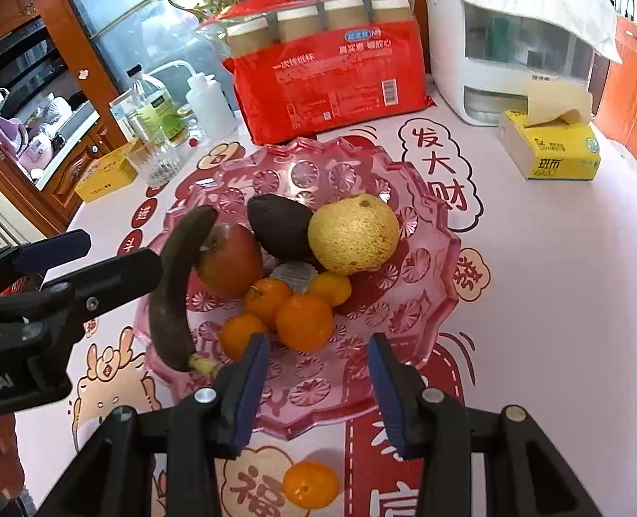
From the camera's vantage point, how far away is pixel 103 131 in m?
1.202

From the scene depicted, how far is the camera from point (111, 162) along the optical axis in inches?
18.67

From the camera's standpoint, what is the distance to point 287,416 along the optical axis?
15.3 centimetres

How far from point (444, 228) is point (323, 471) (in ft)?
0.636

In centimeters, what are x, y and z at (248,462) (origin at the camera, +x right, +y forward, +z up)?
(-5.9, 19.2, -17.0)

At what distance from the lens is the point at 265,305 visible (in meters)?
0.227

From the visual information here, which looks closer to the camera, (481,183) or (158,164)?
(481,183)

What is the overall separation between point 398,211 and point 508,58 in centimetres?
28.8

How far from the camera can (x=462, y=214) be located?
0.281 meters

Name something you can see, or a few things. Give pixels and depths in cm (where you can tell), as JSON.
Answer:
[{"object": "yellow pear", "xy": [355, 233], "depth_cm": 19.9}, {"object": "dark banana", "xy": [175, 290], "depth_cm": 20.8}, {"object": "red apple", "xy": [232, 259], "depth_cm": 23.3}, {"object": "pink glass fruit bowl", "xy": [430, 242]}]

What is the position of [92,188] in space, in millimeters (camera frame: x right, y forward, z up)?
(-496, 477, 158)

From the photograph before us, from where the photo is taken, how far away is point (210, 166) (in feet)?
1.406

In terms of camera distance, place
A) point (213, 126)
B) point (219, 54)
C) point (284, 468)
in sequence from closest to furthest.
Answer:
point (284, 468), point (219, 54), point (213, 126)

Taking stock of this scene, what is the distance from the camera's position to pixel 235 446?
64 mm

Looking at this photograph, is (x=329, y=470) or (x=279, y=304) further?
(x=279, y=304)

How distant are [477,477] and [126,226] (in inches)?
21.95

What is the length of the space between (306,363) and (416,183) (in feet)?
0.563

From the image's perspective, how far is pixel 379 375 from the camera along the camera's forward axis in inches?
3.85
